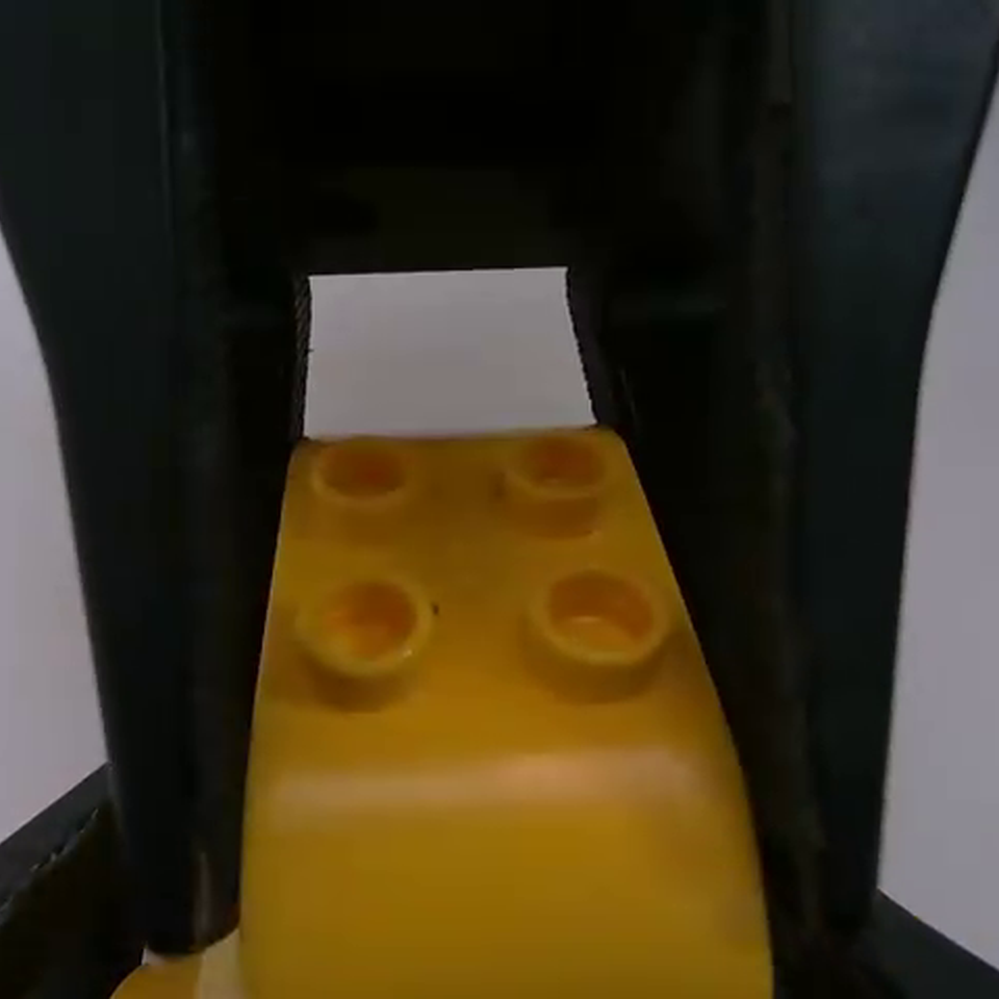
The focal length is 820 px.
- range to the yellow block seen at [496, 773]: 5.2 cm
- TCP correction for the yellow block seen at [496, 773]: right 0.6 cm / up 3.5 cm
